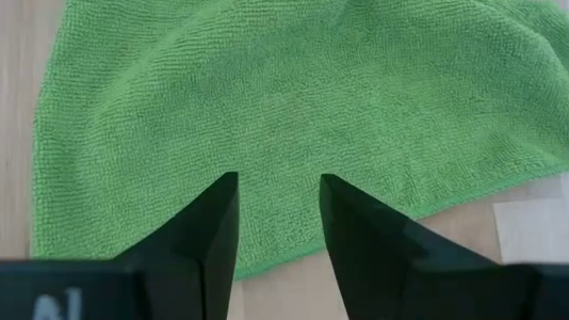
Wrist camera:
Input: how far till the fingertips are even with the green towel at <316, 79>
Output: roughly 8.3 cm
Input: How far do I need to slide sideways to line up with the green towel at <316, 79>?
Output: right: 2.2 cm
